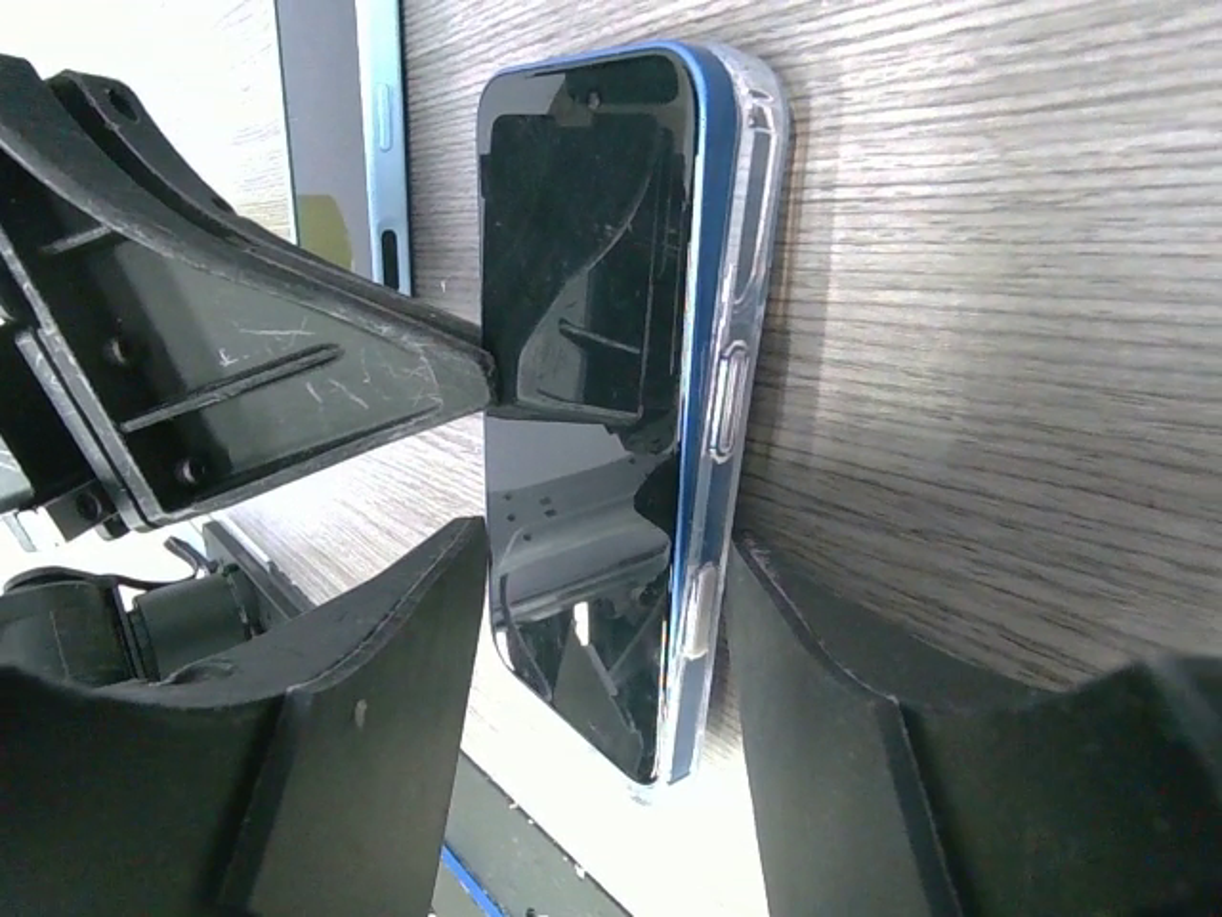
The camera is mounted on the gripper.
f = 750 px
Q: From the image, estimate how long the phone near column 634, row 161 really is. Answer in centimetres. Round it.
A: 14cm
